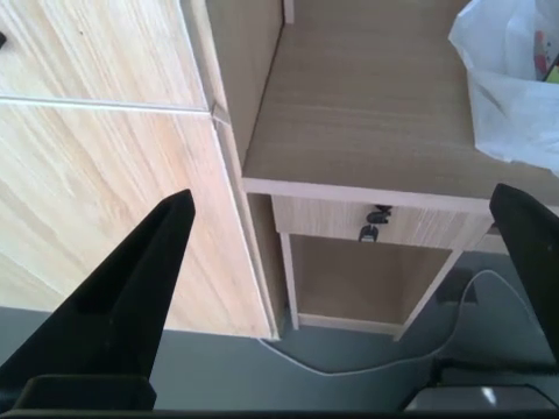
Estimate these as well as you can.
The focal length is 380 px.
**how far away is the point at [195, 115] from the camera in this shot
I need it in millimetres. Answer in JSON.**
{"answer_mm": 360}

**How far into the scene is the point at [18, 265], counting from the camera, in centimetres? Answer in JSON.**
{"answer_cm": 74.6}

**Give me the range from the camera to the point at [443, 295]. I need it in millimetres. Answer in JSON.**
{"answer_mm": 1051}

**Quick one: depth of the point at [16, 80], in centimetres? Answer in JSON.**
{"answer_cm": 36.0}

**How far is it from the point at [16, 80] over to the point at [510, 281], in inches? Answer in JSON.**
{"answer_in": 46.3}

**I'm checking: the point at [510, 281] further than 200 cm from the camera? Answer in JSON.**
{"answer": false}

